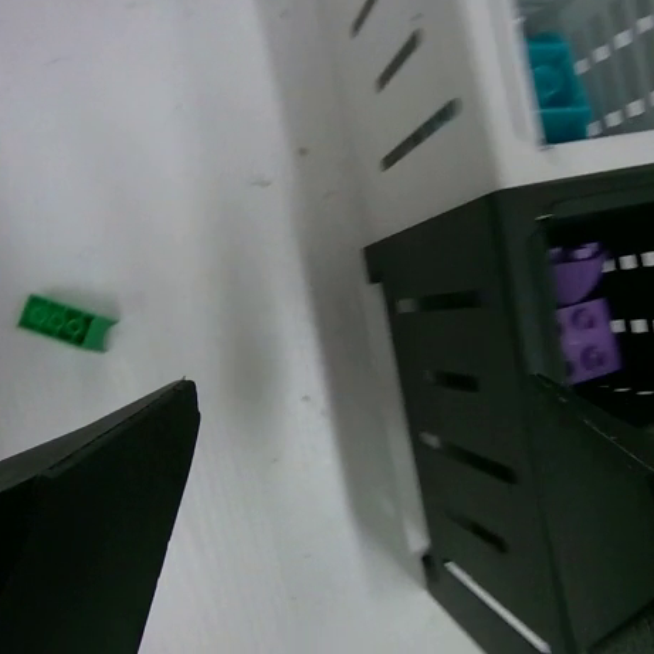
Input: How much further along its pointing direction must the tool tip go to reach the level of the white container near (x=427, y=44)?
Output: roughly 0.118 meters
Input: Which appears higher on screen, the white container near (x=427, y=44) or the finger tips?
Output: the white container near (x=427, y=44)
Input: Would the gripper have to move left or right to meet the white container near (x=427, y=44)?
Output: right
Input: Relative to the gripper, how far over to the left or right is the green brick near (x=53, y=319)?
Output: 0.132 meters left
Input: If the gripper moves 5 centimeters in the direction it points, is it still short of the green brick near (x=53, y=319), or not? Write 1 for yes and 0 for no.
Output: 1
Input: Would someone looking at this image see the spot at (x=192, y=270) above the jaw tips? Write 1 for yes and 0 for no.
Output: 1
